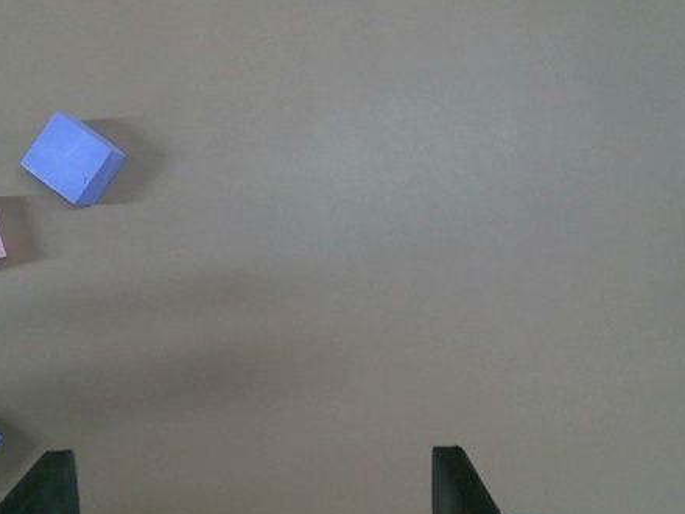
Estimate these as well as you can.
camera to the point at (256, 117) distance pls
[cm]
about 57.5 centimeters
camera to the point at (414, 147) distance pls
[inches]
about 23.2 inches
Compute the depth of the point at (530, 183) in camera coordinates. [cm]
about 60.2 centimeters
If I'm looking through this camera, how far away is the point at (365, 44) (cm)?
about 57.7 centimeters
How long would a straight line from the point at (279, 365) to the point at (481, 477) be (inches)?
about 9.2 inches
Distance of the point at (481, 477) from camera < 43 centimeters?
no
